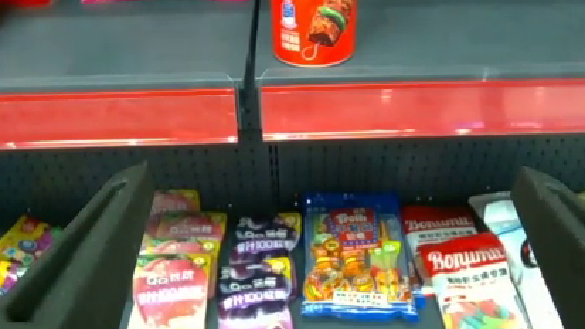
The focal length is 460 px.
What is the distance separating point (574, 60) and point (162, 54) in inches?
12.57

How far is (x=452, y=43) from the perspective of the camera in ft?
1.23

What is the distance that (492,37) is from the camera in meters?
0.38

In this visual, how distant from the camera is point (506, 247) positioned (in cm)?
67.1

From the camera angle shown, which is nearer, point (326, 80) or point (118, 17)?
point (326, 80)

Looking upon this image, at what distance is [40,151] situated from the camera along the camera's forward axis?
2.376ft

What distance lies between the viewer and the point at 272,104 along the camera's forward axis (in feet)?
1.11

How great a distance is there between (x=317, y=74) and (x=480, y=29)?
0.537 ft

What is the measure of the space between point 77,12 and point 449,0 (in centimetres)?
36.7

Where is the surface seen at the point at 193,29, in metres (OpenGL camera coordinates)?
(-0.088, 0.121, -0.426)

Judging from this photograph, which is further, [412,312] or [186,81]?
[412,312]

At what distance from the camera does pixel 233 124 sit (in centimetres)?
34.2

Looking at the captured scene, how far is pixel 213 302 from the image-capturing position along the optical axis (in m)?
0.65

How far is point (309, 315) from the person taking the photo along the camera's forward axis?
0.63 meters

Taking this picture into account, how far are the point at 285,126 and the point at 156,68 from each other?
0.11 m

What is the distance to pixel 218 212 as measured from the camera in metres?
0.81

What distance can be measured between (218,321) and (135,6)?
1.339 feet

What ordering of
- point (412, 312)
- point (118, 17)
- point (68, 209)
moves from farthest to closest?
point (68, 209)
point (412, 312)
point (118, 17)

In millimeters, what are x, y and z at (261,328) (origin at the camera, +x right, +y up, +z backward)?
(-40, -224, -609)

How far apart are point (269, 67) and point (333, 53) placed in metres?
0.05

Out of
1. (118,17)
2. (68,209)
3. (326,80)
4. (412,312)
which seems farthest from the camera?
(68,209)

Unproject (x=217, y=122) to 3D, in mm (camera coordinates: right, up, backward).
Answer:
(-54, 30, -342)

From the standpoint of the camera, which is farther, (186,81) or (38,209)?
(38,209)
